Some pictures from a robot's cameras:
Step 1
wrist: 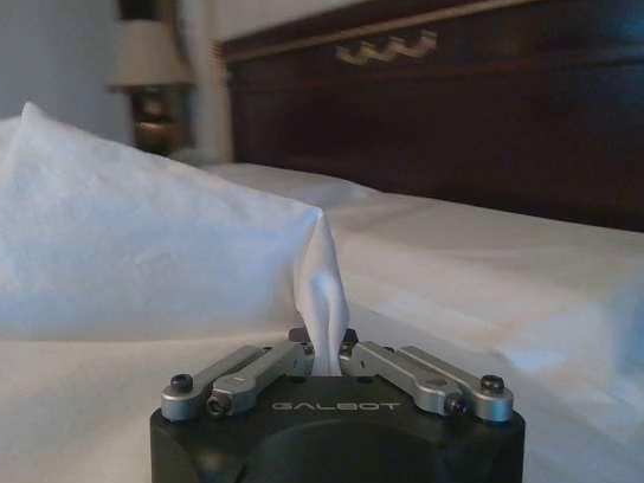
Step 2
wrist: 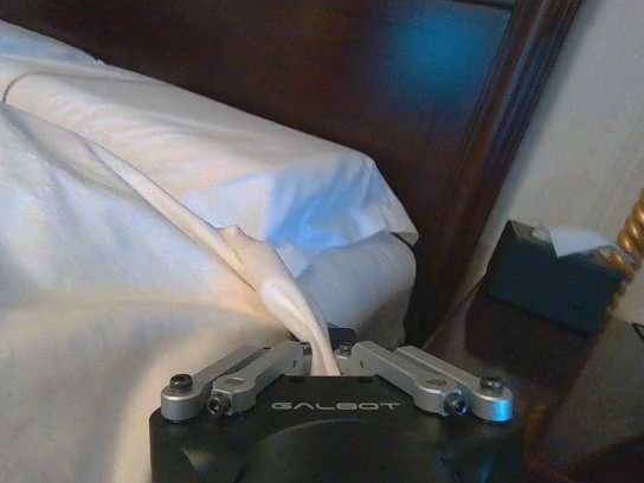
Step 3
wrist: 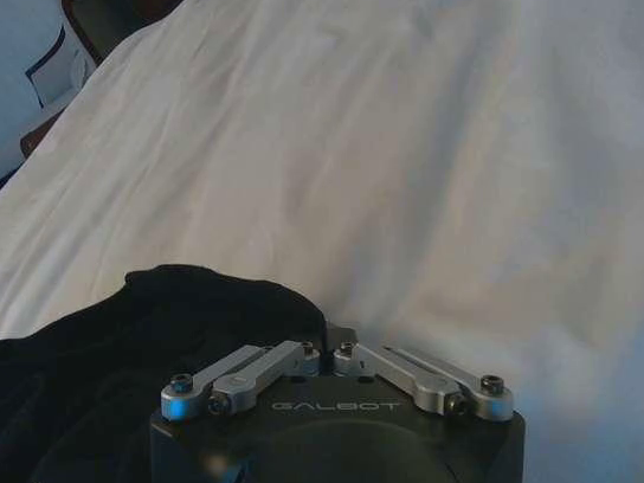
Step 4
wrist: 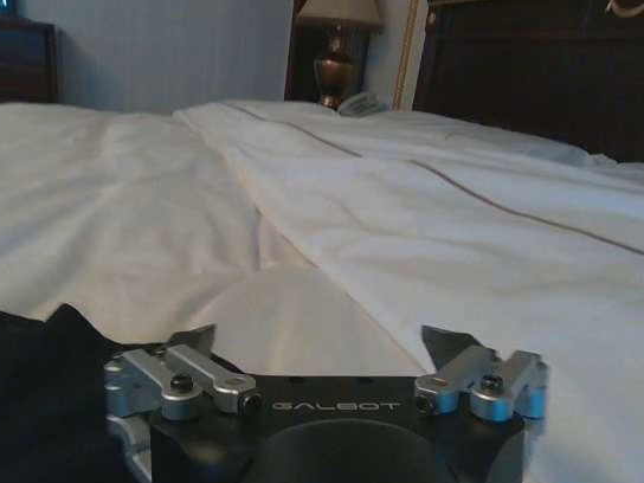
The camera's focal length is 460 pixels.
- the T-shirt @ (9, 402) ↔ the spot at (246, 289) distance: 0.18 m
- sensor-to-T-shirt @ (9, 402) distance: 0.24 m
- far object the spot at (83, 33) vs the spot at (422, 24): the spot at (83, 33)
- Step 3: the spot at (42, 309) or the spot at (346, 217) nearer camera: the spot at (346, 217)
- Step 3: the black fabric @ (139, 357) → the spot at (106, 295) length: 0.10 m
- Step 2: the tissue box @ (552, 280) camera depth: 0.54 m
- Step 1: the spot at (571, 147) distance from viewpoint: 0.94 m
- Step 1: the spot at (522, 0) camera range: 0.94 m
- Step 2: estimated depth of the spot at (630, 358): 0.53 m
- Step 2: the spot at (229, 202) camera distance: 0.49 m
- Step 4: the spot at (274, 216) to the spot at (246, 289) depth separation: 0.25 m
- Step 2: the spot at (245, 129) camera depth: 0.66 m
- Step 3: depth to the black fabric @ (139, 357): 0.27 m
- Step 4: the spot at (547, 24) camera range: 1.43 m
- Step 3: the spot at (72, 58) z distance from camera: 2.65 m
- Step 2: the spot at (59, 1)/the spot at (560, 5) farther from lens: the spot at (59, 1)
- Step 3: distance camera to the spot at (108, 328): 0.29 m
